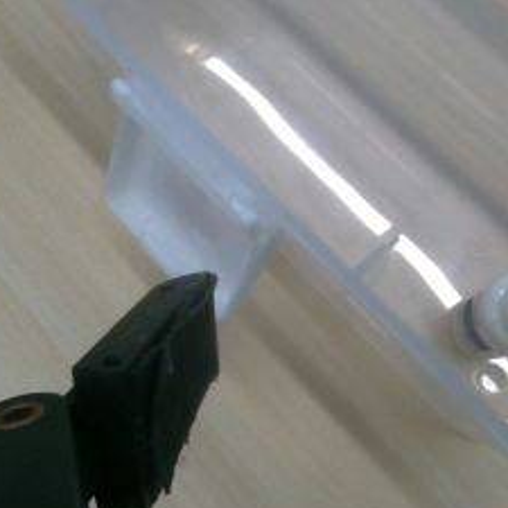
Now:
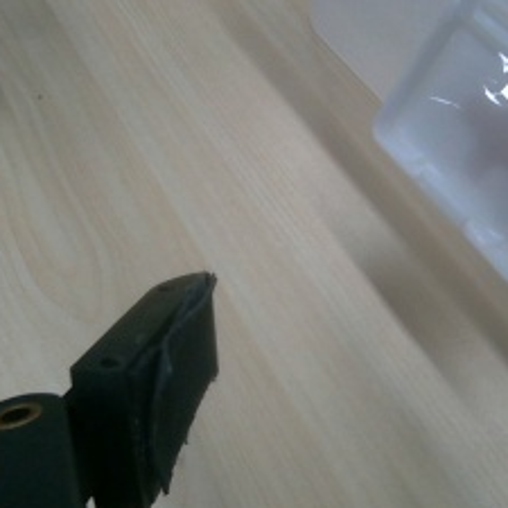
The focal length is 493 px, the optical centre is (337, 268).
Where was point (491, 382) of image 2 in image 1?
[259, 365]
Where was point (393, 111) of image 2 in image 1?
[119, 183]
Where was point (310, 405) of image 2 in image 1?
hidden
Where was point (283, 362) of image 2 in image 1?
hidden
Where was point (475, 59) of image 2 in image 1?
[157, 148]
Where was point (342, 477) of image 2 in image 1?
hidden
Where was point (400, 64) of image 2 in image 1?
[176, 88]
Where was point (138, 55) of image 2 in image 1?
out of view
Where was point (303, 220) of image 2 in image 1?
[101, 252]
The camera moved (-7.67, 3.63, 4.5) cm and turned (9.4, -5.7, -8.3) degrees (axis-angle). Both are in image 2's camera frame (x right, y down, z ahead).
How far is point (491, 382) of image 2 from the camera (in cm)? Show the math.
Match in image 1: (259, 365)
Lens distortion: small
Corrected for the turn = (259, 365) rotated by (-9.4, 5.7, 8.3) degrees = (287, 441)
Parallax in x = 287 − 491 = -204 px
Pixels from centre = 287 − 337 = -50 px
Depth = (focal length × move right − pixels from centre × move ahead) / parallax = (493 × (-7.67) − (-50) × 4.5) / (-204) = (-3781.31 − (-225)) / (-204) = -3556.31 / (-204) = 17.4 cm
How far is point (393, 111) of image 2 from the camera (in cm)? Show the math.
Match in image 1: (119, 183)
Lens distortion: small
Corrected for the turn = (119, 183) rotated by (-9.4, 5.7, 8.3) degrees = (187, 241)
Parallax in x = 187 − 393 = -206 px
Pixels from centre = 187 − 337 = -150 px
Depth = (focal length × move right − pixels from centre × move ahead) / parallax = (493 × (-7.67) − (-150) × 4.5) / (-206) = (-3781.31 − (-675)) / (-206) = -3106.31 / (-206) = 15.1 cm
